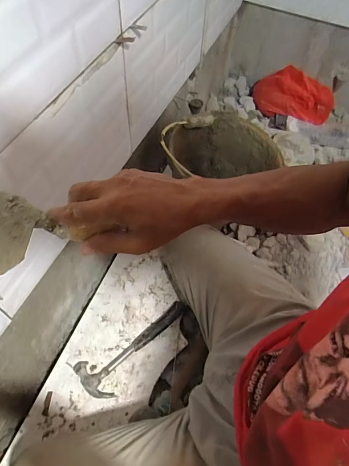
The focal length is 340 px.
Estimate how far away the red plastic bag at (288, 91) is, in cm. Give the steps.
Edge pixels: (253, 87), (334, 101)
Actual size across the line of sight ≈ 29.5 cm
Size in pixels = √((334 - 253)² + (101 - 87)²) = 82 px
Distance = focal length · actual size / size in pixels = 340 · 29.5 / 82 = 122.3 cm
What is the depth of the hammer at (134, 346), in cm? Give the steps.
Edge pixels: (76, 375), (186, 306)
Actual size across the line of sight ≈ 28.0 cm
Size in pixels = √((186 - 76)² + (375 - 306)²) = 130 px
Distance = focal length · actual size / size in pixels = 340 · 28.0 / 130 = 73.2 cm
